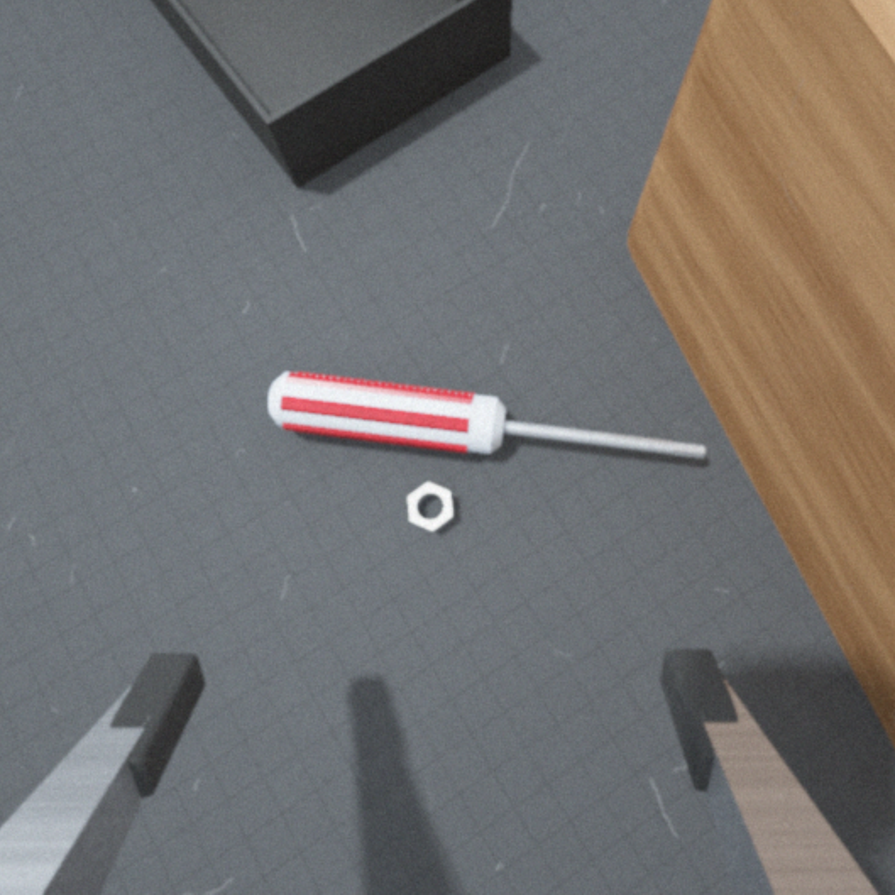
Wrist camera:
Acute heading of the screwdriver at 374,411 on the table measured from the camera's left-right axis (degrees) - 8 degrees
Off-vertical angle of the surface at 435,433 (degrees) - 37 degrees
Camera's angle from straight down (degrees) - 14 degrees
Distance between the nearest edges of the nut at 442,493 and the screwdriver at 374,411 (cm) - 1.1 cm
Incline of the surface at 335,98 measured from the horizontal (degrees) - 90 degrees
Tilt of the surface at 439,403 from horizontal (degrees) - 8 degrees
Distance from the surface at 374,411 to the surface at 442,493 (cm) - 3.2 cm
